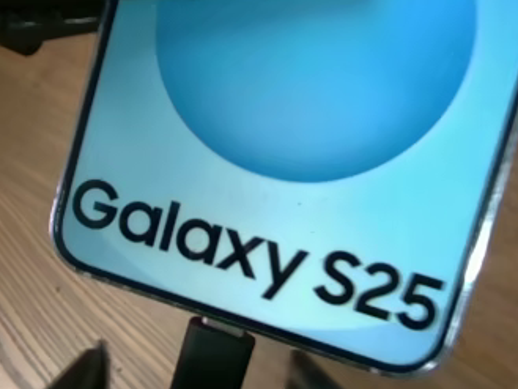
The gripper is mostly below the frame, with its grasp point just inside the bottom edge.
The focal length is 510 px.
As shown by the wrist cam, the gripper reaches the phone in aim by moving up.
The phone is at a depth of 3.1 in.
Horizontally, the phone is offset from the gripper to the right.
